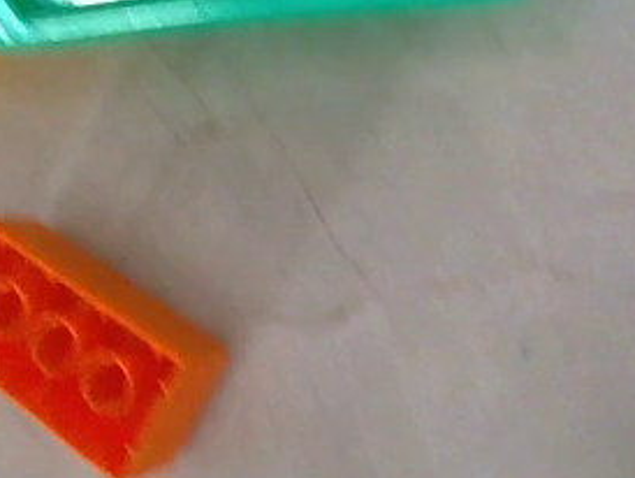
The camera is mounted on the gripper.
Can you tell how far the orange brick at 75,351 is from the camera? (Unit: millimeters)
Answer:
Somewhere near 210 mm.
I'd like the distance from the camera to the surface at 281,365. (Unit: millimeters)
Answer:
Somewhere near 213 mm.
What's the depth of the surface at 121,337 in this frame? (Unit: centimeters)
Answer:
20.8 cm or so.
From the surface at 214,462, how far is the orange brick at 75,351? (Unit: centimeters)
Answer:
4.1 cm
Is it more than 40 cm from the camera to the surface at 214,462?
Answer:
no
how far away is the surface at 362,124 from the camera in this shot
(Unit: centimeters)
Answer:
It's 20.4 cm away.
